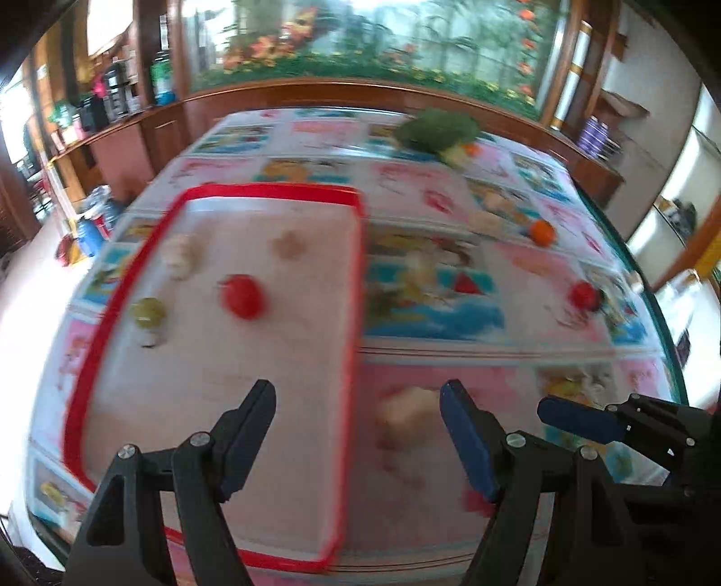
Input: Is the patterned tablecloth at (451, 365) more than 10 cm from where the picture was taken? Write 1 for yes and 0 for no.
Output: 1
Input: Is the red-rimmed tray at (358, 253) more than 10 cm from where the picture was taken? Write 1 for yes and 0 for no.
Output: 1
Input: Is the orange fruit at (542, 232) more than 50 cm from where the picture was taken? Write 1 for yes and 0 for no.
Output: 0
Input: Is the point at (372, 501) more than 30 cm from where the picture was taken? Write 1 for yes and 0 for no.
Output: 0
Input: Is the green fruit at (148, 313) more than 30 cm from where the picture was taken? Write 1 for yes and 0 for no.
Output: 0
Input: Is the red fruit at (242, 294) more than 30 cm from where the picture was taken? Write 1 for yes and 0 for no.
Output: 0
